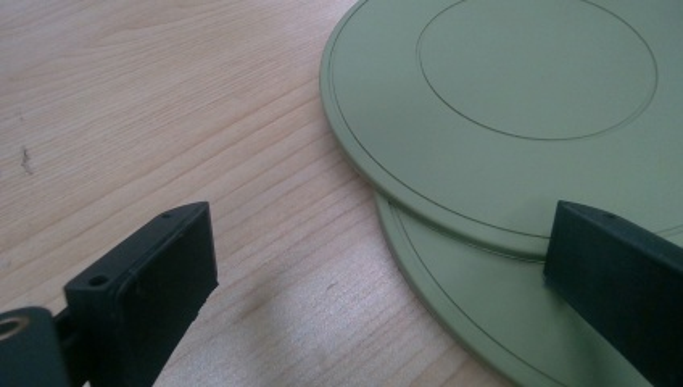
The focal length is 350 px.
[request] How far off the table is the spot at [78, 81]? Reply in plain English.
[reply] Measured up from the table, the spot at [78, 81] is at 0cm.
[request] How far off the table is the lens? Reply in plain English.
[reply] The camera is 11cm above the table.
